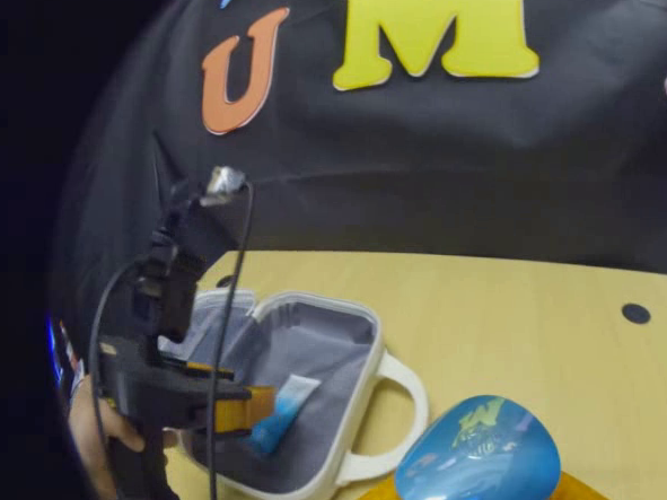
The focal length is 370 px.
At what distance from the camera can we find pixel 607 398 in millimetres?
308

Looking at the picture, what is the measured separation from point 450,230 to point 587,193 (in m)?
0.274

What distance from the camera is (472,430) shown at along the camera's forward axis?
8.4 cm

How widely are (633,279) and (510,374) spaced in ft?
1.160

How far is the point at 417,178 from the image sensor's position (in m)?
0.680

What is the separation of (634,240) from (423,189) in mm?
424

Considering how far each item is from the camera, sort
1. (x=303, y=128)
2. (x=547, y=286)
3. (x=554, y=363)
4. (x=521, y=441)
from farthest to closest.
1. (x=303, y=128)
2. (x=547, y=286)
3. (x=554, y=363)
4. (x=521, y=441)

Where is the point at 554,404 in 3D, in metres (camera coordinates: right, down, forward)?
(0.245, 0.195, 0.330)

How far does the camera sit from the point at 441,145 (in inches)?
24.81

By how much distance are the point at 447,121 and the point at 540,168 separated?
18.8 cm

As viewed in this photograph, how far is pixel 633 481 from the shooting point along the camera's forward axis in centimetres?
20.2

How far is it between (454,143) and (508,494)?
64.6 cm

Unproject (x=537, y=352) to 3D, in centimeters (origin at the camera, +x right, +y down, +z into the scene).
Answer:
(26.6, 14.9, 41.5)

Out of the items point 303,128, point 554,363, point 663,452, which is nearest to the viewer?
point 663,452

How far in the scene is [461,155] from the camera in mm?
624

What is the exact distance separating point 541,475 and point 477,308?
19.71 inches

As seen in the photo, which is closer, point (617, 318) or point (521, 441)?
point (521, 441)

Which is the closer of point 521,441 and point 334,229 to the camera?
point 521,441

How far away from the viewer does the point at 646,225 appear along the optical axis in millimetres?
511

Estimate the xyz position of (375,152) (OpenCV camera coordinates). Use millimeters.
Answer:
(66, -210, 690)

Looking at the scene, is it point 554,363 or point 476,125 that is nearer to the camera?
point 554,363

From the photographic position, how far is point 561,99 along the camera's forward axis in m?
0.494

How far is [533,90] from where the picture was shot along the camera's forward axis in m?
0.512
